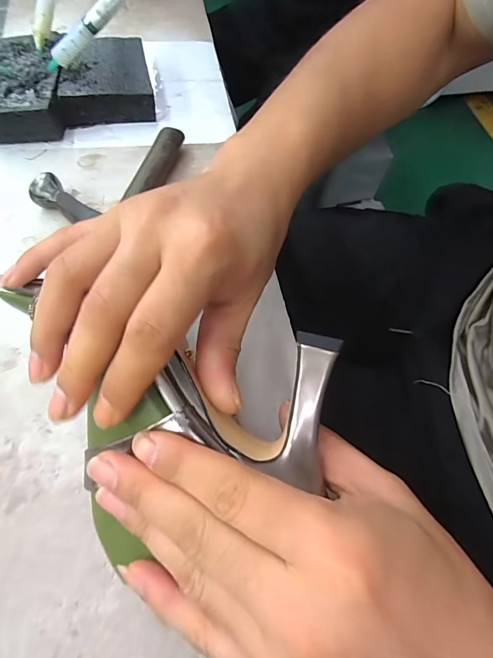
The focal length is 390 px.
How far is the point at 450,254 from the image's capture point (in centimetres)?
41.6

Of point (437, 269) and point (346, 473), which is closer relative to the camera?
point (346, 473)

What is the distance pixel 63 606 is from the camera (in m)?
0.211

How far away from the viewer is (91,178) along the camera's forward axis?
32.0 centimetres

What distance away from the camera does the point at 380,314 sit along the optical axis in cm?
42.8

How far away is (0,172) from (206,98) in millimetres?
214

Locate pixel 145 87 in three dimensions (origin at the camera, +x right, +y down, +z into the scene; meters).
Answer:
(-0.094, -0.225, 0.325)

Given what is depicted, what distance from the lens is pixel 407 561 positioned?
155 mm

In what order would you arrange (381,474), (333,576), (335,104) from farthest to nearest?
(335,104), (381,474), (333,576)

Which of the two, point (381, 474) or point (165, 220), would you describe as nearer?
point (165, 220)

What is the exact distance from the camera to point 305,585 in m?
0.143

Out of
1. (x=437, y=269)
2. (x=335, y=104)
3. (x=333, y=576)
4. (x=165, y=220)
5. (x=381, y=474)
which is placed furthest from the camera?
(x=437, y=269)

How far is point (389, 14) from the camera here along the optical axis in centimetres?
25.3

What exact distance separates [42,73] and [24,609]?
410mm

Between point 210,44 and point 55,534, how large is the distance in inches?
19.37

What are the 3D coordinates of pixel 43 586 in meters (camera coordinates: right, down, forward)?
(-0.109, 0.135, 0.213)

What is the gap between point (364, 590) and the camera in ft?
0.455

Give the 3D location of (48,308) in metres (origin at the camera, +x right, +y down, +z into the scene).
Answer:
(-0.091, -0.010, 0.168)

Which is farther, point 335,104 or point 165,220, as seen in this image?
point 335,104

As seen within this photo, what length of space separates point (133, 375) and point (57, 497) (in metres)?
0.122

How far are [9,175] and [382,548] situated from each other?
37.3 centimetres

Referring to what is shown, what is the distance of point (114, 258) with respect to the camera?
0.533 feet

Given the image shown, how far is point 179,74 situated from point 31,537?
424 millimetres
